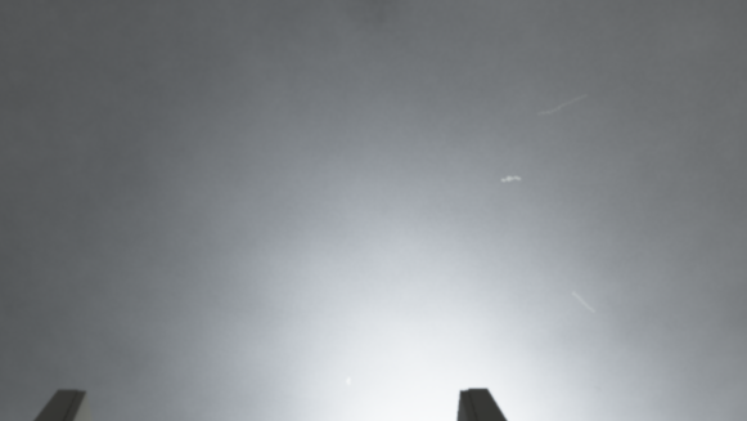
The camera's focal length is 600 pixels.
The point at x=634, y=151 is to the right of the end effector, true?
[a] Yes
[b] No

[a] Yes

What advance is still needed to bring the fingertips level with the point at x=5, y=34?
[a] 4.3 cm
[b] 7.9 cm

[a] 4.3 cm

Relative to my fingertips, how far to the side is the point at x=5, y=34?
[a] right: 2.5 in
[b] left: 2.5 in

[b] left: 2.5 in

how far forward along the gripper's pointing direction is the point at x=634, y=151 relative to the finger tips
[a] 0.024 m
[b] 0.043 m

[b] 0.043 m

